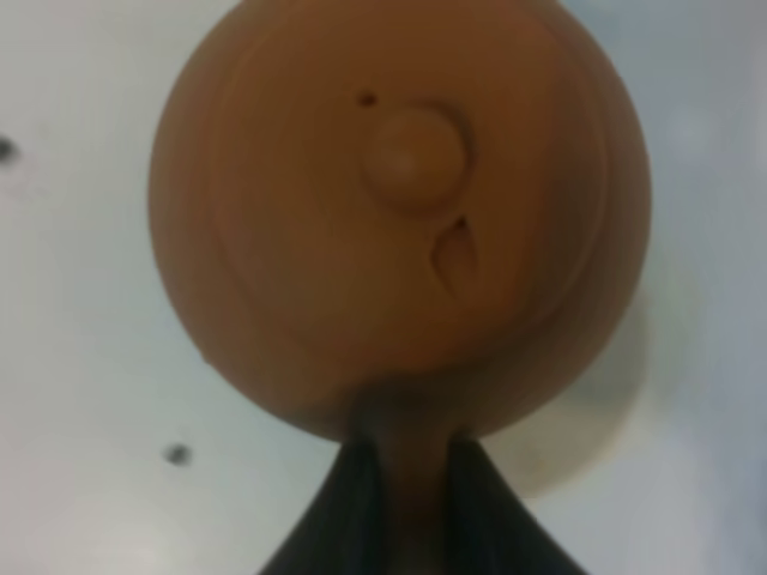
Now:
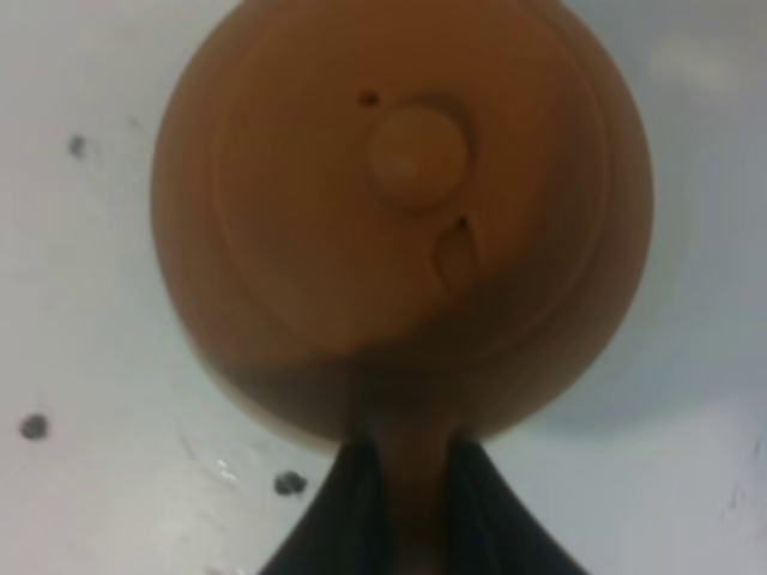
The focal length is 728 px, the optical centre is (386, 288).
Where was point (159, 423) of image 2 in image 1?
[279, 463]
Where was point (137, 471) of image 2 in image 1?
[257, 499]
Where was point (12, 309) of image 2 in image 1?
[179, 363]
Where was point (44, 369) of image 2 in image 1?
[197, 412]
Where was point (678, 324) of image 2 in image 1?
[680, 427]
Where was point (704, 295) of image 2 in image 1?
[701, 407]
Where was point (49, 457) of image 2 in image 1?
[191, 481]
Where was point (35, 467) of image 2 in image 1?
[178, 488]
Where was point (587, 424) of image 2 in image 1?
[606, 498]
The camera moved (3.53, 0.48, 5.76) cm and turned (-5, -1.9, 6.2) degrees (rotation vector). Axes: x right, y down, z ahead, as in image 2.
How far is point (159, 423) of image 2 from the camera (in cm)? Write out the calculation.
Same point in image 1: (279, 463)
Lens distortion: small
Without the rotation = (279, 463) rotated by (5, 1.9, -6.2) degrees = (321, 406)
Parallax in x = 321 - 159 = 162 px
Pixels from centre = 321 - 386 = -65 px
Depth = (focal length * move right - pixels from centre * move ahead) / parallax = (728 * 3.53 - (-65) * 5.76) / 162 = (2569.84 - (-374.4)) / 162 = 2944.24 / 162 = 18.2 cm
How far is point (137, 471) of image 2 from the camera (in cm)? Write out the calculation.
Same point in image 1: (257, 499)
Lens distortion: small
Without the rotation = (257, 499) rotated by (5, 1.9, -6.2) degrees = (304, 442)
Parallax in x = 304 - 137 = 167 px
Pixels from centre = 304 - 386 = -82 px
Depth = (focal length * move right - pixels from centre * move ahead) / parallax = (728 * 3.53 - (-82) * 5.76) / 167 = (2569.84 - (-472.32)) / 167 = 3042.16 / 167 = 18.2 cm
